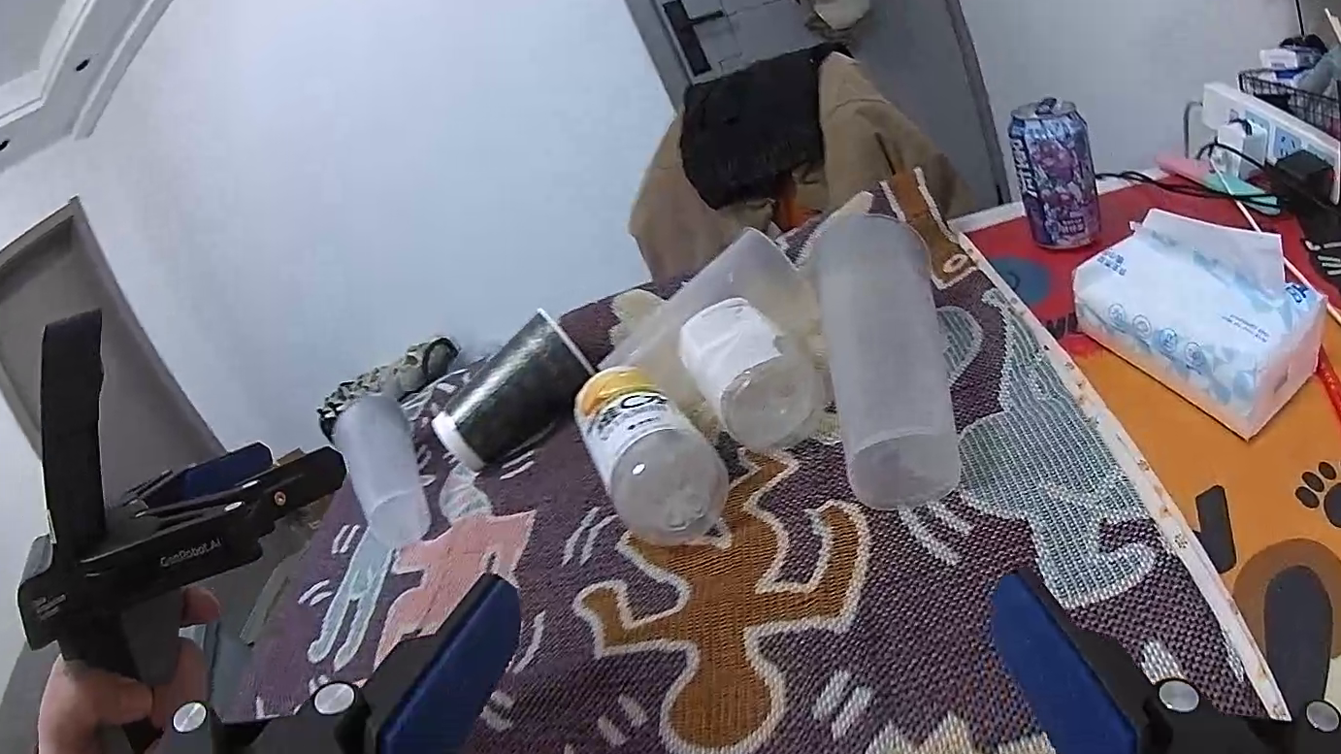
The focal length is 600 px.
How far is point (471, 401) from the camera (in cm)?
45.4
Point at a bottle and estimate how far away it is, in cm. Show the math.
Pixel: (665, 479)
Edge pixels: (607, 489), (689, 421)
Span in the image = sqrt((689 - 607)**2 + (489 - 421)**2) = 107 px
True span ~ 5.8 cm
Distance = focal length * true span / span in the image = 600 * 5.8 / 107 = 32.5 cm
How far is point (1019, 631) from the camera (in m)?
0.100
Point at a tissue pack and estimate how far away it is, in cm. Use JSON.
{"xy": [1193, 300], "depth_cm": 24.6}
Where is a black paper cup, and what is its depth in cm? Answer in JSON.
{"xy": [524, 387], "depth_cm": 45.9}
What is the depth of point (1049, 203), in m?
0.406
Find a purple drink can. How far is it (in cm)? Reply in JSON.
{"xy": [1047, 133], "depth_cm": 37.2}
